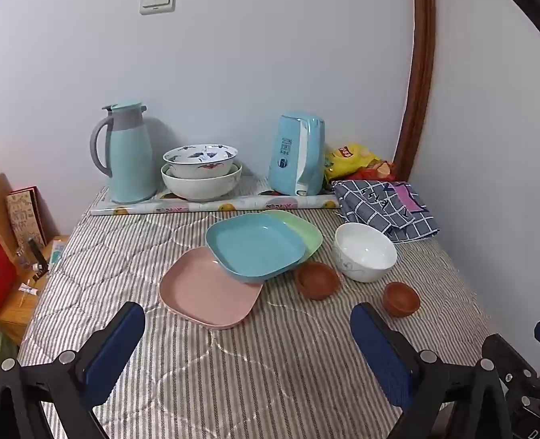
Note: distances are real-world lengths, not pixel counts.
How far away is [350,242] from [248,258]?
201 mm

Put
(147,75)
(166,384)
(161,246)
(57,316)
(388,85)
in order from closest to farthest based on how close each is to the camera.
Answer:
(166,384) < (57,316) < (161,246) < (147,75) < (388,85)

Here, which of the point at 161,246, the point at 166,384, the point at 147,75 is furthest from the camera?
the point at 147,75

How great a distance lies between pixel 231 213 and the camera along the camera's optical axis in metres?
0.541

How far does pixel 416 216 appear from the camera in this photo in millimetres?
568

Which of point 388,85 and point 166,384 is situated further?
point 388,85

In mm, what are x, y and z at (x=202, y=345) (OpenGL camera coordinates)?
(-85, -164, -282)

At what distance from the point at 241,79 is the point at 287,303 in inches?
21.78

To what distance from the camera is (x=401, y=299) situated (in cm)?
36.8

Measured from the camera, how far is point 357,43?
566 millimetres

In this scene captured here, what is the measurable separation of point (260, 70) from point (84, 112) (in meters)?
0.504

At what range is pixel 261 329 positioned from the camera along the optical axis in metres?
0.315

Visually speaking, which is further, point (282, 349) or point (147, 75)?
point (147, 75)

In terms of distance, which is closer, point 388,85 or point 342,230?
point 342,230

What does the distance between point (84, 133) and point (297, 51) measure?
0.640 metres

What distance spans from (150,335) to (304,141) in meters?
0.489

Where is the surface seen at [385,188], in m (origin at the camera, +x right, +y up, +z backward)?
(0.302, 0.084, -0.590)

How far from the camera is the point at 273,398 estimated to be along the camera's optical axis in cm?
23.5

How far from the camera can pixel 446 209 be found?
24.88 inches

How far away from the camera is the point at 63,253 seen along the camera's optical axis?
36.8 cm

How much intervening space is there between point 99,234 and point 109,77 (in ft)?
1.383

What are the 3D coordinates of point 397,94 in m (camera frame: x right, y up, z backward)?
(0.439, 0.426, -0.679)

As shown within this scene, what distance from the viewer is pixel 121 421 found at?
170 mm
